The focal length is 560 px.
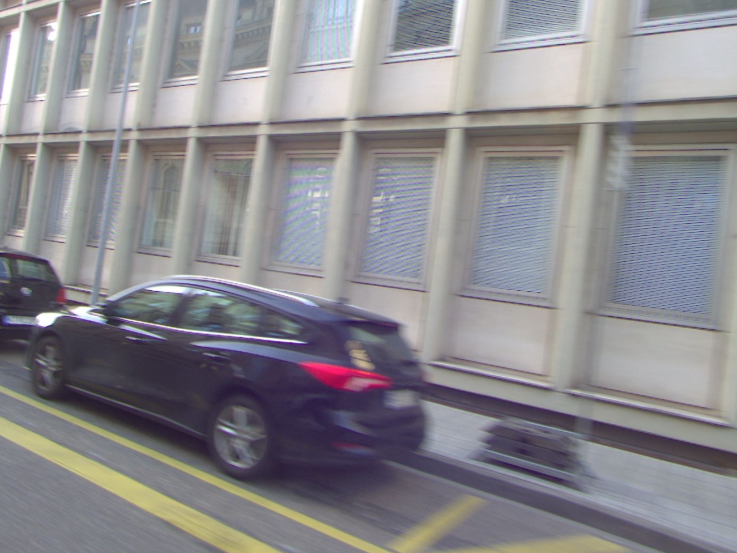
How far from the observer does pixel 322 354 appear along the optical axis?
424 centimetres

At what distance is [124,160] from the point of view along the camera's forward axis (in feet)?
43.0

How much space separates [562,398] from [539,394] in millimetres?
301

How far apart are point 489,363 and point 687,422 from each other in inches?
100

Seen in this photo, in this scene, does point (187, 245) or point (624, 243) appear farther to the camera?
point (187, 245)

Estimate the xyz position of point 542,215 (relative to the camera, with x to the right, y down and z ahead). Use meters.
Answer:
(2.50, -0.86, 8.19)

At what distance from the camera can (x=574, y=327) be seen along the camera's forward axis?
7.50 m

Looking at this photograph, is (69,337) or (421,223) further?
(421,223)

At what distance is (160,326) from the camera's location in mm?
5029

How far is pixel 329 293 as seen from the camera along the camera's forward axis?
948cm

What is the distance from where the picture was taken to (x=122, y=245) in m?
12.4

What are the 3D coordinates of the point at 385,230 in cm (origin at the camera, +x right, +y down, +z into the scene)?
(27, -75, 944)

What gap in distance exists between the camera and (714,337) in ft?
23.1

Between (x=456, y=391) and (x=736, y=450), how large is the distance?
342 centimetres

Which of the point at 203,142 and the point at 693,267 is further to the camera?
the point at 203,142

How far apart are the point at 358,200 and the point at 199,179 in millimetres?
3965

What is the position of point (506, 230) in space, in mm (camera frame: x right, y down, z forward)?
(2055, -664, 8465)

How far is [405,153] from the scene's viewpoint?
30.6 ft

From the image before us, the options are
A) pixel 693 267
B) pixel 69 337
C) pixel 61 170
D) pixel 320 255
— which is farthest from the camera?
pixel 61 170

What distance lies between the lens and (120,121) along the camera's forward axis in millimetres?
12329

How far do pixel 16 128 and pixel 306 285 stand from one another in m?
11.3

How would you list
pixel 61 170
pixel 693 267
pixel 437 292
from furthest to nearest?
1. pixel 61 170
2. pixel 437 292
3. pixel 693 267

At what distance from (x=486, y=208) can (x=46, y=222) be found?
11944mm
